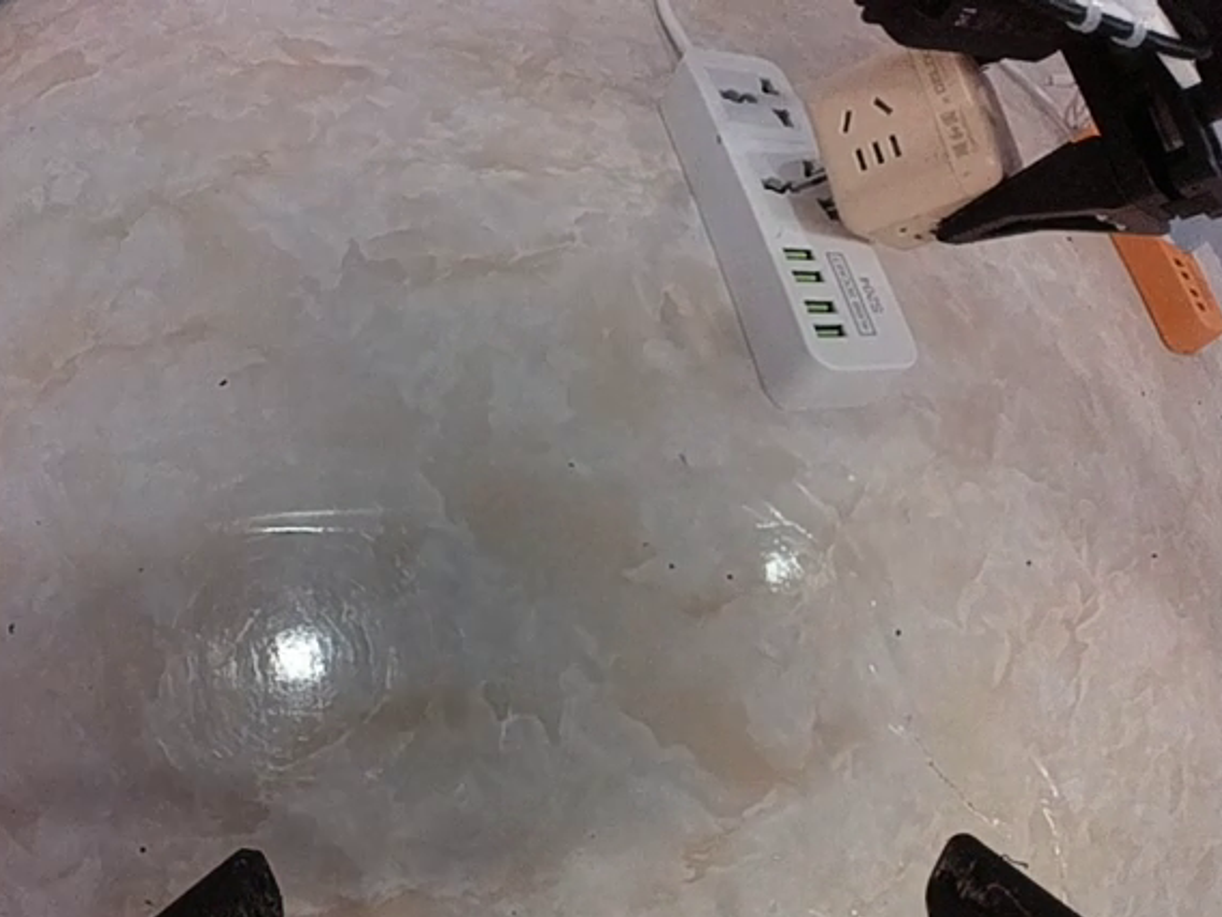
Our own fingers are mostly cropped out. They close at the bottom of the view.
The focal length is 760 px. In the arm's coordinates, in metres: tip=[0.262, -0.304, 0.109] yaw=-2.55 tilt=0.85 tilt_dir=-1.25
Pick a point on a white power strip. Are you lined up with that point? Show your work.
White power strip: at (829, 334)
Going straight down, the gripper lands at: (488, 844)
Error right in the picture: about 0.101 m
Error up in the picture: about 0.152 m
Picture right, in the arm's axes = (cos(yaw), sin(yaw)) = (cos(-2.55), sin(-2.55)) = (-0.830, -0.558)
Picture up, in the arm's axes = (-sin(yaw), cos(yaw)) = (0.558, -0.830)
Move = error right * picture right + error up * picture up = 0.101 * (-0.830, -0.558) + 0.152 * (0.558, -0.830) = (0.001, -0.183) m
Target = tip + move = (0.262, -0.304) + (0.001, -0.183) = (0.263, -0.487) m
Length of the move = sqrt(0.001^2 + (-0.183)^2) = 0.183 m
Lined up (within 0.02 m)? 0.183 >= 0.02, so no
